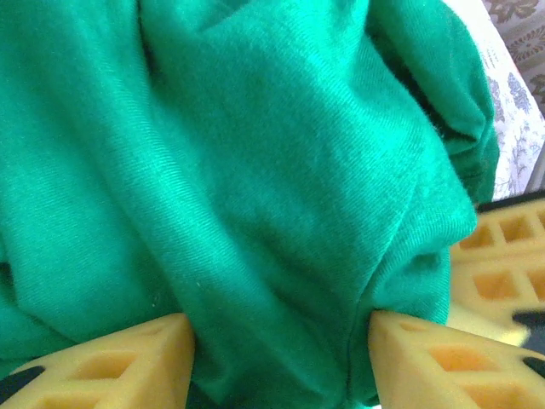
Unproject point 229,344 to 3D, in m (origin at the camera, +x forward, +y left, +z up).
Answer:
(0.086, 0.012, -0.037)

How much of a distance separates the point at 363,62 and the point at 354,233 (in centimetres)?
4.1

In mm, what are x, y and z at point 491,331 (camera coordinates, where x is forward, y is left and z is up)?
(92, -61, -35)

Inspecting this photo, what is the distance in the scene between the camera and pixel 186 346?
0.086 meters

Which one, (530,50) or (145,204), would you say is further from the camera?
(530,50)

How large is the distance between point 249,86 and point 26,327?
0.259 ft

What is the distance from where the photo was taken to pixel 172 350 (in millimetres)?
77

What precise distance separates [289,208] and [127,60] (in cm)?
5.0

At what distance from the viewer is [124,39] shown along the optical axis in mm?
73

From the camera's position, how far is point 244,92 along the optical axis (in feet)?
0.236

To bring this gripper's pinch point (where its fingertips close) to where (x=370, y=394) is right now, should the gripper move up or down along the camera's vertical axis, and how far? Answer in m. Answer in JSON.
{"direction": "down", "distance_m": 0.021}

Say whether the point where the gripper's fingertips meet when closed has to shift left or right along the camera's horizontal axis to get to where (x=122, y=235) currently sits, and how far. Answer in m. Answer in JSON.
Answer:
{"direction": "left", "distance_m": 0.040}

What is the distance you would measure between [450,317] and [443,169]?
5.0 cm

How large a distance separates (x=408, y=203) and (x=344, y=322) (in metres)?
0.035

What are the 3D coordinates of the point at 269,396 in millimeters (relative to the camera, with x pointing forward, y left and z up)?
(94, 2, -55)

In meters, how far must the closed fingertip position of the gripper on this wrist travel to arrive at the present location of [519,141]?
0.430

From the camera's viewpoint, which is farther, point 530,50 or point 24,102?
point 530,50

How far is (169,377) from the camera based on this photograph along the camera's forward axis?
7.5 centimetres

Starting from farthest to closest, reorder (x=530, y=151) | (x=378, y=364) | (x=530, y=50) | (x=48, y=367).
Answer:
1. (x=530, y=50)
2. (x=530, y=151)
3. (x=378, y=364)
4. (x=48, y=367)

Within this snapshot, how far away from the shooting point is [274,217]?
0.079 metres

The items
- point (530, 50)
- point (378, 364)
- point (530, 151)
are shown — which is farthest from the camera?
point (530, 50)

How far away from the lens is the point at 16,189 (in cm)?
7.5

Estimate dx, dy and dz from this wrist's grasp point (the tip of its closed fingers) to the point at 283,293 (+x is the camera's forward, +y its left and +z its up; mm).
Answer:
(-7, 0, 11)

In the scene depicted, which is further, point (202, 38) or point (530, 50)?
point (530, 50)

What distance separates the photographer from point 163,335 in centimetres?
7.6

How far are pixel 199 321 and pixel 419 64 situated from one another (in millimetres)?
91

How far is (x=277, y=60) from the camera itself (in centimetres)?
6.8
